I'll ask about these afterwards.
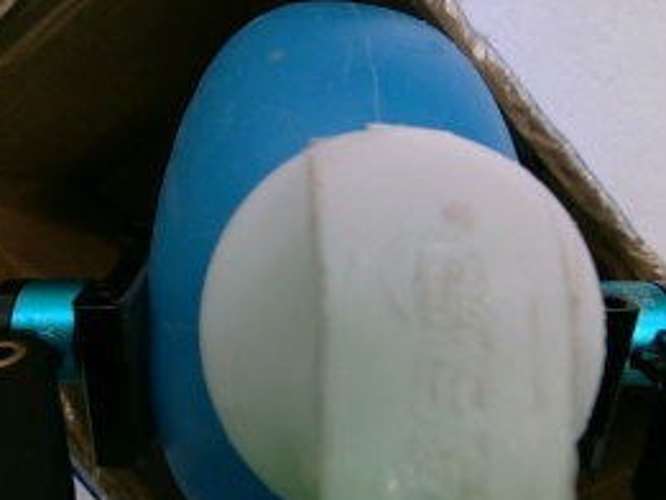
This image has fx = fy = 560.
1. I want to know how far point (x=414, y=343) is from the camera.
About 2.3 inches.
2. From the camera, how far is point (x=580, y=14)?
About 10.5 inches.
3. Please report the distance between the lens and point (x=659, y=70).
About 10.7 inches.
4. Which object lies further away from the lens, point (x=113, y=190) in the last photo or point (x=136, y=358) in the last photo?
Point (x=113, y=190) in the last photo.
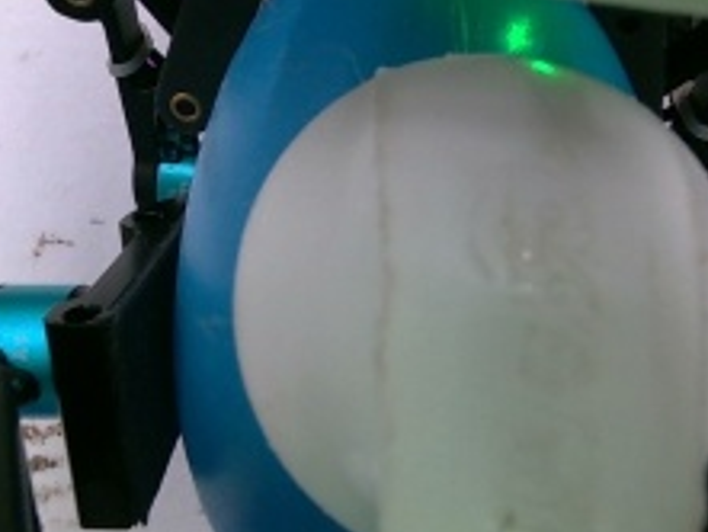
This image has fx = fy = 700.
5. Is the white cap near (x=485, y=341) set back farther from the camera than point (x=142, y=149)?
No.
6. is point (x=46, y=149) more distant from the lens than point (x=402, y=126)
Yes.
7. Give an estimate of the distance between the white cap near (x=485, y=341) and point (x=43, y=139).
About 9.9 inches.
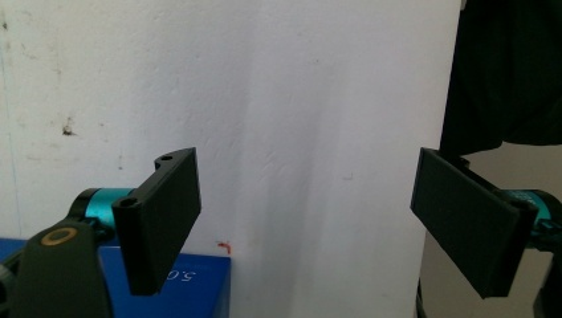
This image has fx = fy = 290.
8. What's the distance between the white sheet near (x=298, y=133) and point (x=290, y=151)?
About 0.5 inches.
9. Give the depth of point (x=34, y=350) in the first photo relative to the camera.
About 2.7 inches.
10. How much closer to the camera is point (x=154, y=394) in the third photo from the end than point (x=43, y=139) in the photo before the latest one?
7.1 inches.
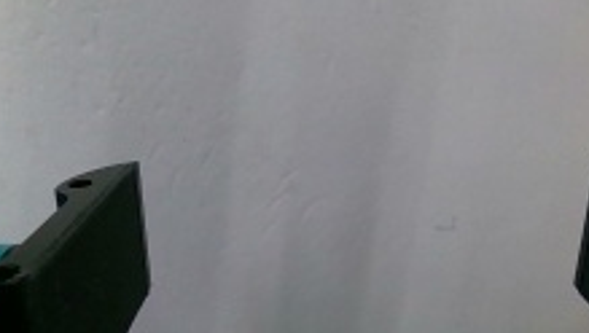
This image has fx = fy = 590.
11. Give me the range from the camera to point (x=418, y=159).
About 7.6 inches.
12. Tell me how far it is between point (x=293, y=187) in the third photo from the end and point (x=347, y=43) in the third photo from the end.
About 0.8 inches.
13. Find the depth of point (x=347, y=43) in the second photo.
About 3.0 inches.
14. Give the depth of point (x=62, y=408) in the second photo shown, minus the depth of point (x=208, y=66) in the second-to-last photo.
-4.3 inches.
